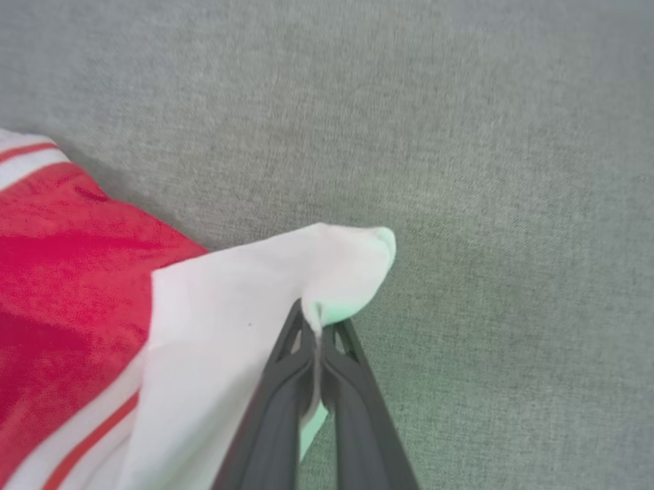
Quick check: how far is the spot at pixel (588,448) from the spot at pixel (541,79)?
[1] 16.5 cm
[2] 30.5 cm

1

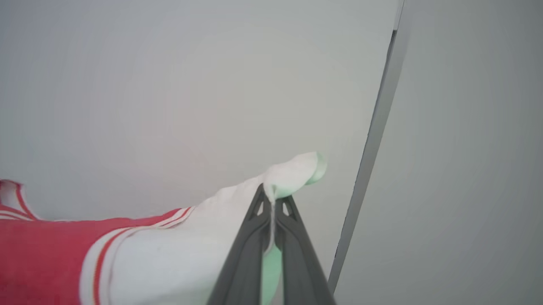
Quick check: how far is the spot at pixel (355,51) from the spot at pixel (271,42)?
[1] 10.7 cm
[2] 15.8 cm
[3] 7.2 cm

1

